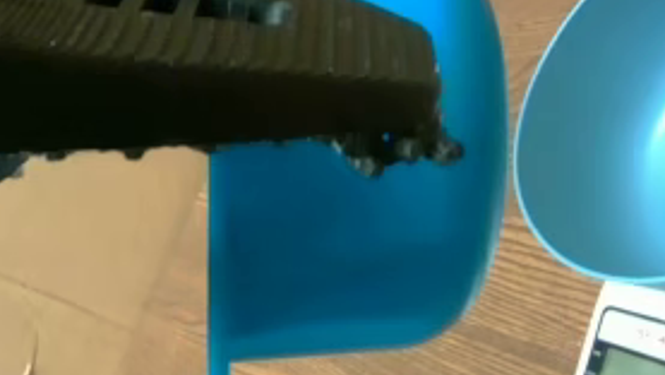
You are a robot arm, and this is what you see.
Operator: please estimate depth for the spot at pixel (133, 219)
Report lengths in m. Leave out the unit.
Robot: 0.936
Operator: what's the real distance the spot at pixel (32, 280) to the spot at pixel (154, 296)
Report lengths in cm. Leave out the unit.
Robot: 15.1
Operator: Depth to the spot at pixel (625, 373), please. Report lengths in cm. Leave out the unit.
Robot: 37.1
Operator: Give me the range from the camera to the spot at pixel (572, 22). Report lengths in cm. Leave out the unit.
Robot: 37.7
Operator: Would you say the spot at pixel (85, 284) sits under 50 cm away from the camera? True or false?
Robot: False.
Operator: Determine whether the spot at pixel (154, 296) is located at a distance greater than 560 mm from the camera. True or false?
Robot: True.
